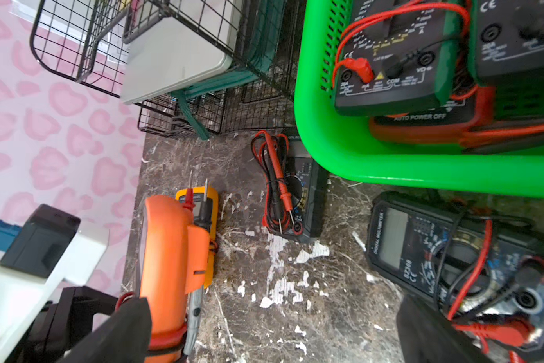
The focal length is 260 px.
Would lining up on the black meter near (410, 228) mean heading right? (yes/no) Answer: yes
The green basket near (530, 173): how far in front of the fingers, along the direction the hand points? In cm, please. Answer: 4.2 cm
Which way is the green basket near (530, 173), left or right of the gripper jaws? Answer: right
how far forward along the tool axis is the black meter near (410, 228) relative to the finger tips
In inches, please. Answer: 3.8 in
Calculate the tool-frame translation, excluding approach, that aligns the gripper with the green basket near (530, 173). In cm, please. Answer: 11.5 cm to the right and 3.1 cm up
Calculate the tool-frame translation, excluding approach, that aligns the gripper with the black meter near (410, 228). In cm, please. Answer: 10.3 cm to the right and 4.3 cm down
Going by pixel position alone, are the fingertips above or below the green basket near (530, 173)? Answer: below
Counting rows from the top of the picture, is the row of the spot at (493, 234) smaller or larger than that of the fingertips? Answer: smaller
